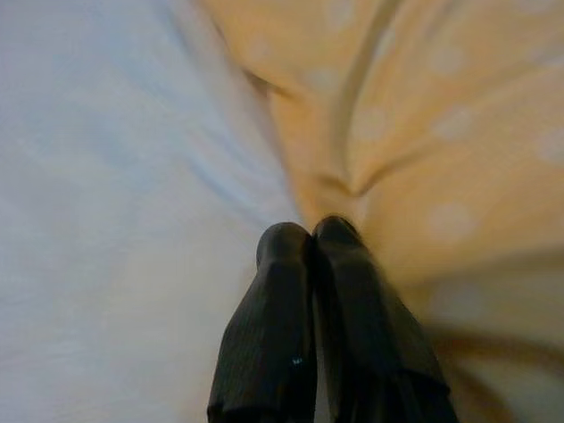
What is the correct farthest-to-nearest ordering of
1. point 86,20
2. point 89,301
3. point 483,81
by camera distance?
point 86,20, point 89,301, point 483,81

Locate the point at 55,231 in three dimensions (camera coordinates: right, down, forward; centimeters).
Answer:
(-8.3, 0.7, 13.3)

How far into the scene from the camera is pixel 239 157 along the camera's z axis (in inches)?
4.61

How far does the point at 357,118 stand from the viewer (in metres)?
0.10

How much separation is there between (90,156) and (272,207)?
8.7cm

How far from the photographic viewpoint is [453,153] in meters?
0.09

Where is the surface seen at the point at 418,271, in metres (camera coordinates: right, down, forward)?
(0.031, 0.014, 0.083)

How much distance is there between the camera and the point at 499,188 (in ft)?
0.27

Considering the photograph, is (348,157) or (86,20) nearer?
(348,157)

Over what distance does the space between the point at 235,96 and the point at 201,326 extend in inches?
3.11

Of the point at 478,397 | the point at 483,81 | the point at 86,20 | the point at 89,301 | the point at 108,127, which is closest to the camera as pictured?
the point at 478,397

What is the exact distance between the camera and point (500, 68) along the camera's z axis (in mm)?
93

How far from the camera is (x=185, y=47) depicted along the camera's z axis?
0.16 m

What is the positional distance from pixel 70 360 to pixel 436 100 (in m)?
0.13

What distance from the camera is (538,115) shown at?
0.08 metres

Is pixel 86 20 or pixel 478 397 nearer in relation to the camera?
pixel 478 397

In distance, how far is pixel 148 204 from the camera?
0.413ft

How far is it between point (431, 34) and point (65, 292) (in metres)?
0.14

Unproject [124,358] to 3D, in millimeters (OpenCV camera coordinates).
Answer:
(-44, 41, 102)

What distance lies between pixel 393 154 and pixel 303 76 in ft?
0.13

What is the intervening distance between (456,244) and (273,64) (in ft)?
0.27

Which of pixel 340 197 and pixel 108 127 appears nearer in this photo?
pixel 340 197

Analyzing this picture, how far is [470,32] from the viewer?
99mm
